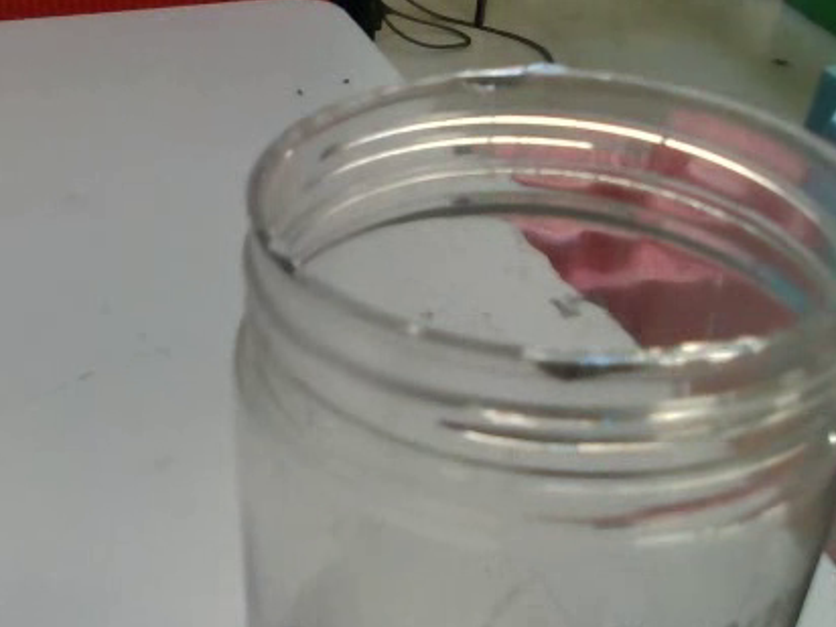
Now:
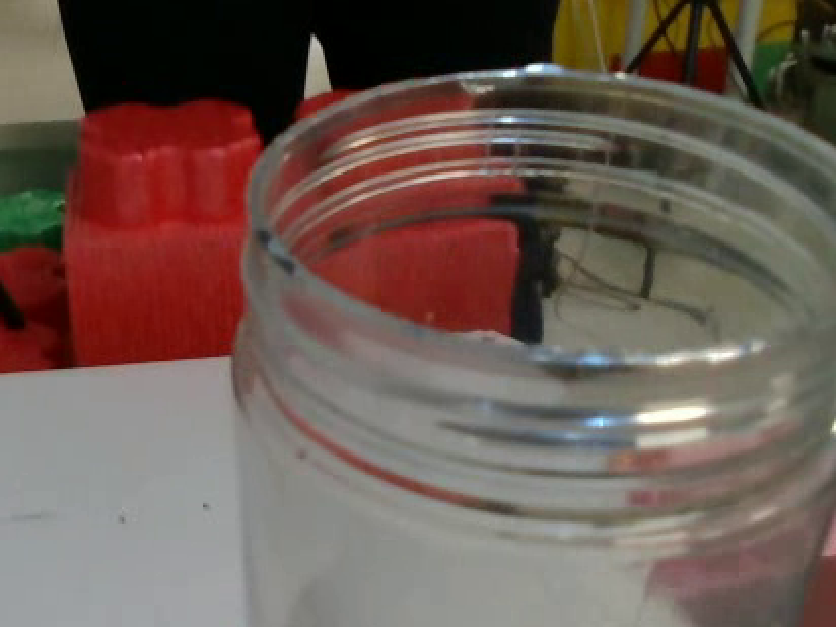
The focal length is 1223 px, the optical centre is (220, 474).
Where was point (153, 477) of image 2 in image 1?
out of view
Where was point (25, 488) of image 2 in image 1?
out of view
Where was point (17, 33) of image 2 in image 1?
out of view
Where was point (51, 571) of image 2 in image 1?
out of view
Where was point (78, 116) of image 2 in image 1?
out of view
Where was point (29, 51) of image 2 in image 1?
out of view
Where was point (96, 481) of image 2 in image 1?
out of view
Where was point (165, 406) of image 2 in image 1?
out of view
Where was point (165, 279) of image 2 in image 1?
out of view
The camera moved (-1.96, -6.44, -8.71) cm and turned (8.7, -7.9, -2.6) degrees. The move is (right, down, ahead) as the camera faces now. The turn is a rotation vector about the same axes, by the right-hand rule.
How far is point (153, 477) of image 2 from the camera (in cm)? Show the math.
Match in image 1: out of view, so can't triangulate
Depth ≈ 65.3 cm
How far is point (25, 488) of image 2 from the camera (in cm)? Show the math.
Match in image 1: out of view, so can't triangulate
Depth ≈ 65.2 cm
